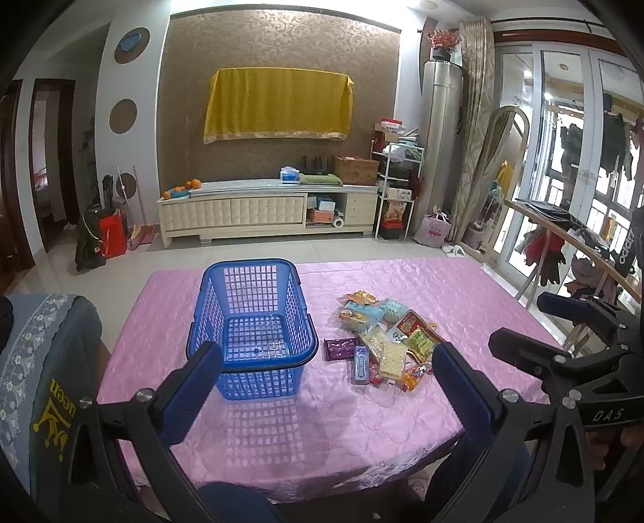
Tell me if the purple flat packet near <340, 348> is farther away than the surface at <200, 247>. Answer in JSON.
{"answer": false}

The small blue stick-shaped pack near <361, 364> further away than the surface at <169, 165>? Answer in JSON.
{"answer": false}

depth of the surface at <423, 87>
Answer in metres. Answer in JSON.
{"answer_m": 1.64}

Does the gap between the lens and the surface at <465, 327> exceed 0.3m? Answer in JSON.
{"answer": true}

What's the distance from my viewpoint to the surface at <436, 98>? Answer in metres. Answer in JSON.
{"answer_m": 1.56}

Compute the depth of the surface at <406, 222> in camera coordinates. Answer in metres. Answer in JSON.
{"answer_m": 2.06}

How far does the camera sit from the surface at <282, 157>? Answer in metres. Answer in JSON.
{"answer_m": 1.89}

